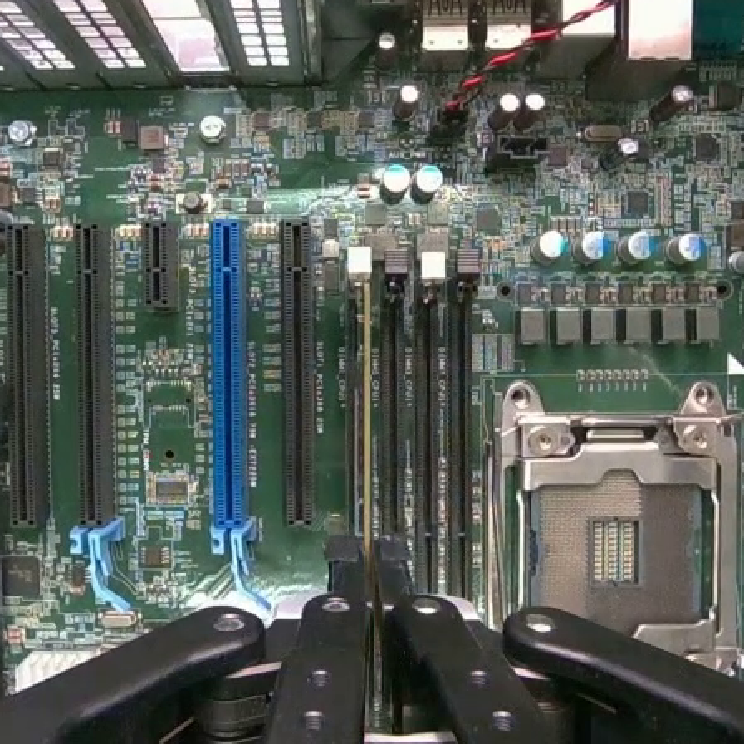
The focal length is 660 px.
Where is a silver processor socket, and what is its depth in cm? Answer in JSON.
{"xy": [615, 520], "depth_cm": 19.8}
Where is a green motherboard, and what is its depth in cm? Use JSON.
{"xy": [166, 447], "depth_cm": 20.1}
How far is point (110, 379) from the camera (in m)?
0.20
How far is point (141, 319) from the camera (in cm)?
20.1
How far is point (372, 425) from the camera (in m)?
0.20
